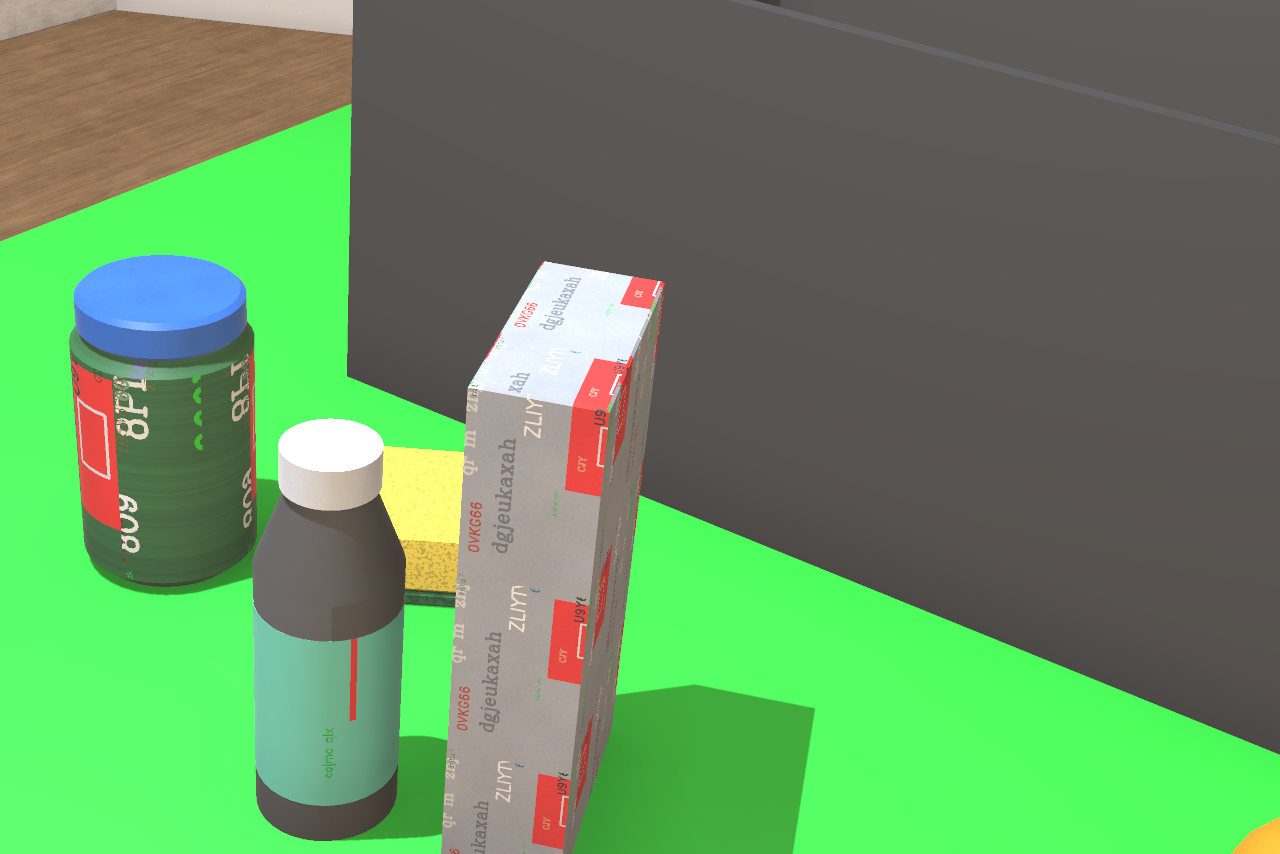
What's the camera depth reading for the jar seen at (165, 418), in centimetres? Around 59.9 centimeters.
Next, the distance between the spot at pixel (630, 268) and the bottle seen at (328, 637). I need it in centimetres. Around 24.6 centimeters.
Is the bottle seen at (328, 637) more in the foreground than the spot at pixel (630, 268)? Yes.
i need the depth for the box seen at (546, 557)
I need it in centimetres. Around 46.4 centimeters.
